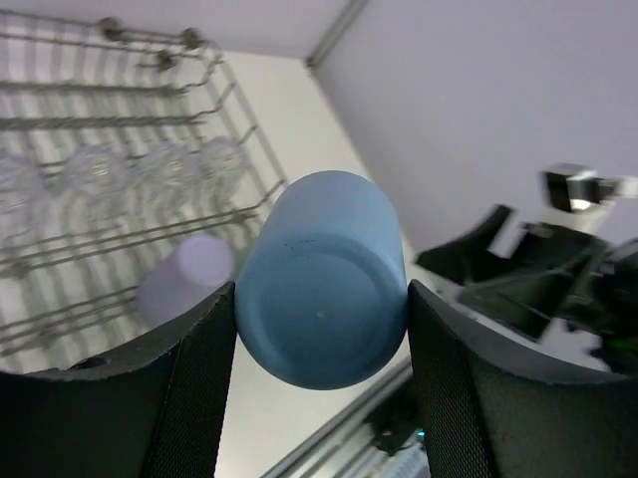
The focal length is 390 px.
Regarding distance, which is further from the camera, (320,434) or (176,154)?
(320,434)

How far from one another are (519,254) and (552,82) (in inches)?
17.82

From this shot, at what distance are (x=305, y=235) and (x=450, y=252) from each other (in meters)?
0.322

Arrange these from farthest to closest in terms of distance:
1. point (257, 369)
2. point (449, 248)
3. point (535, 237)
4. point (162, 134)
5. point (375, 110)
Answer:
1. point (375, 110)
2. point (162, 134)
3. point (257, 369)
4. point (449, 248)
5. point (535, 237)

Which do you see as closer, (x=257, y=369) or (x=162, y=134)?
(x=257, y=369)

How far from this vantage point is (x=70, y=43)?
53.8 centimetres

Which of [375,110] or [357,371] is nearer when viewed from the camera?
[357,371]

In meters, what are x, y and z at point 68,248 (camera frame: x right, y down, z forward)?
(-0.303, 0.009, 0.456)

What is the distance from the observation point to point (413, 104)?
0.849 metres

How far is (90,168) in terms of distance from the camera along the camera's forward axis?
419mm

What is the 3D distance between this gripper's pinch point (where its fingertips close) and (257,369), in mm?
424

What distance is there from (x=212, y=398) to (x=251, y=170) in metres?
0.601

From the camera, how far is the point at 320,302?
130 mm

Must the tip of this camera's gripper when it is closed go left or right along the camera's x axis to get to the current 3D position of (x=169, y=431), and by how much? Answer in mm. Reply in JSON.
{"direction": "left", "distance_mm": 32}

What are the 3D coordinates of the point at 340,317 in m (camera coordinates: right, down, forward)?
(0.005, 0.026, 0.131)

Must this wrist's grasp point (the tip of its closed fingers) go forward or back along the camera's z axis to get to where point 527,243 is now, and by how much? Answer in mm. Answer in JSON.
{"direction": "forward", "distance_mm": 229}

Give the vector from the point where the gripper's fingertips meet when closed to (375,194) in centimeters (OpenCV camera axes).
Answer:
(2.3, -3.8, 1.8)

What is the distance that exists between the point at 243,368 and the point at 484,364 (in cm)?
49.2

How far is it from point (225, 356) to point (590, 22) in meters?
0.769

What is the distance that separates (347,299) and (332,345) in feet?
0.058

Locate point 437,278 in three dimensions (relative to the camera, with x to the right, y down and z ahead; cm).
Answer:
(24.7, 8.3, 85.9)

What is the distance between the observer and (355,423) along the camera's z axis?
58.1 cm

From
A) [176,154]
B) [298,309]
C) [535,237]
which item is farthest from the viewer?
[176,154]

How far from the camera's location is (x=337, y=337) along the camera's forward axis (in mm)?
133

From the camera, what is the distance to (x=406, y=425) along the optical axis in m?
0.617

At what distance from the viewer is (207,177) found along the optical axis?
54.0 centimetres

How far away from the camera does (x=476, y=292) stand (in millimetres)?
327
